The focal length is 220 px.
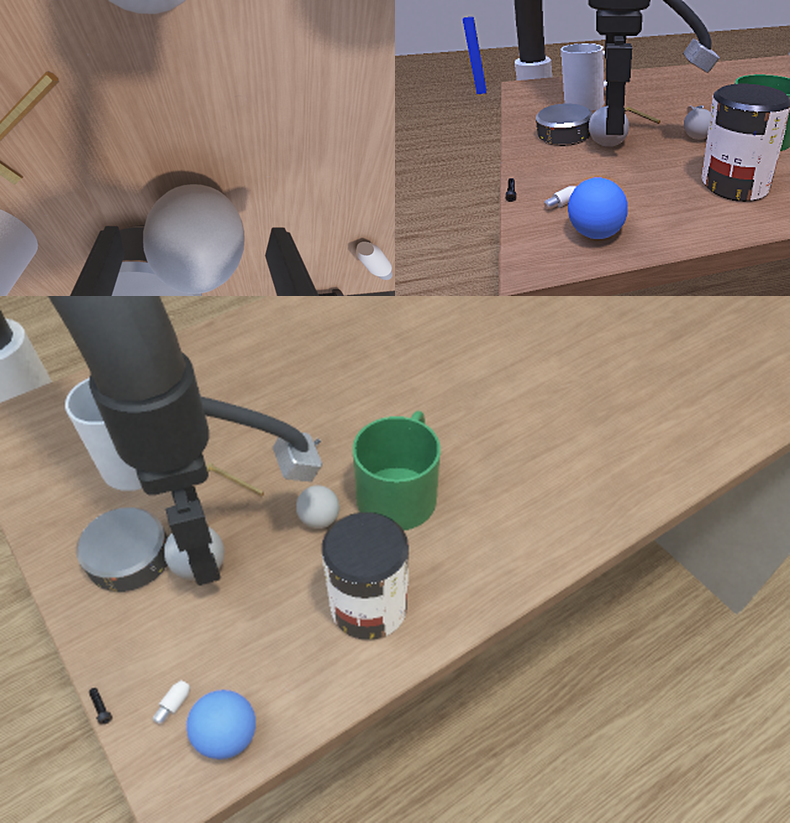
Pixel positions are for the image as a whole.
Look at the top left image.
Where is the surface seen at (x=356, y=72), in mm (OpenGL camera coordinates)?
(76, 36, -109)

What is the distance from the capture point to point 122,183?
0.146 meters

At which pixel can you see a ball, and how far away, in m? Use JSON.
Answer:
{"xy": [194, 238], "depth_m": 0.101}

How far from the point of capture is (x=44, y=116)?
0.397 feet

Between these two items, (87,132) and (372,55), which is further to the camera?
(87,132)

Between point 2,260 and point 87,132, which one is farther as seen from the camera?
point 2,260

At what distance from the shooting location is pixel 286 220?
16.2cm

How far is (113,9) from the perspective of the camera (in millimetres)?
95

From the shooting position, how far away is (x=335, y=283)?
20.4 centimetres

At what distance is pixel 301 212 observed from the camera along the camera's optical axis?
0.158 meters

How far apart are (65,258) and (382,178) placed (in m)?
0.246

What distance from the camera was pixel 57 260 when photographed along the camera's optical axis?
19.0 centimetres

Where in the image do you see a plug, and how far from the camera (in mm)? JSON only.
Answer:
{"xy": [374, 260], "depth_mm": 161}

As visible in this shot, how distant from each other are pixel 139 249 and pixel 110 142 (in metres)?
0.072

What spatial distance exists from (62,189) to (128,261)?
6.5 cm

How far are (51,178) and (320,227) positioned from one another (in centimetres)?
19.1

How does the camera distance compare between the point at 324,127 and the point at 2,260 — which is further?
the point at 2,260

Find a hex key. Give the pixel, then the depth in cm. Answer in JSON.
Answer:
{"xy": [9, 124], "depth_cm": 11.7}

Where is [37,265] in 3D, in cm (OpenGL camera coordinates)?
(-14.1, -10.3, -19.4)

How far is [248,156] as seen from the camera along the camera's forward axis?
0.134 metres
